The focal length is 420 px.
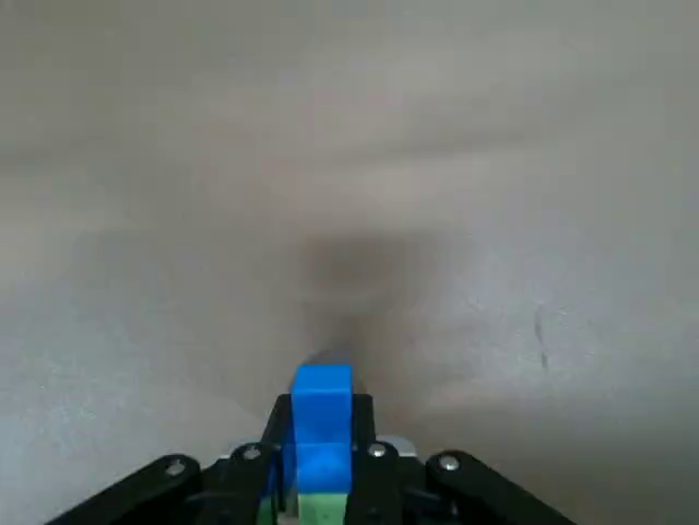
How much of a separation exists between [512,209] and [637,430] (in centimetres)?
9.9

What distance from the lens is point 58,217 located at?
148 mm

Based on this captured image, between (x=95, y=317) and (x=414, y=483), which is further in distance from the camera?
(x=95, y=317)

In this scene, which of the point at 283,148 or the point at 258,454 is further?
the point at 283,148

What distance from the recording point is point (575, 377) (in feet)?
0.518

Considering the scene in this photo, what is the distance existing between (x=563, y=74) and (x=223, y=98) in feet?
0.374

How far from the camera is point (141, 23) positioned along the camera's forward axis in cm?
13.7

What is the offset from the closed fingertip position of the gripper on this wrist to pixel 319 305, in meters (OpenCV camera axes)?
(-0.003, -0.040, -0.002)

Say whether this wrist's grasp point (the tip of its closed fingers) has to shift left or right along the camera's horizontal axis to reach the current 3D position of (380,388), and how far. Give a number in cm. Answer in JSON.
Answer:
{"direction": "right", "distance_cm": 2.0}

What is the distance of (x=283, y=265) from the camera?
151 millimetres

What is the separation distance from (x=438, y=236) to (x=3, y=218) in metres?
0.153

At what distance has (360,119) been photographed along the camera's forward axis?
143 millimetres

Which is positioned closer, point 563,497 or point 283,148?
point 283,148

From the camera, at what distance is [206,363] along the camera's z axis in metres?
0.156

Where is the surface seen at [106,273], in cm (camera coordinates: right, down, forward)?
(-8.8, 0.3, 15.1)

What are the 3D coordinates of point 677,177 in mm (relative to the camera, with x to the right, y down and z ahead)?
(113, -30, 145)

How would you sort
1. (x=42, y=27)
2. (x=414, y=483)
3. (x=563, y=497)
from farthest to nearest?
(x=563, y=497), (x=42, y=27), (x=414, y=483)

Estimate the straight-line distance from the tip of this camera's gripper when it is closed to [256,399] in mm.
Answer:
28

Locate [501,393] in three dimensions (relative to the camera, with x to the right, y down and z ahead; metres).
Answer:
(0.057, 0.049, 0.159)

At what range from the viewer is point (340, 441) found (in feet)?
0.451

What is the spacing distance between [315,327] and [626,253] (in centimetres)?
11.5

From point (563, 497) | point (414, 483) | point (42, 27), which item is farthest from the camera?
point (563, 497)

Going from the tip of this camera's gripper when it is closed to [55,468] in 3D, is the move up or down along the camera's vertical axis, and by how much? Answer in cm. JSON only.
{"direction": "down", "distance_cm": 2.5}

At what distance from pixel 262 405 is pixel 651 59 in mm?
180

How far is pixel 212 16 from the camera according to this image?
0.137 meters

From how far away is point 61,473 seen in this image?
163 mm

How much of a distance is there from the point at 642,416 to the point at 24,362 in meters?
0.234
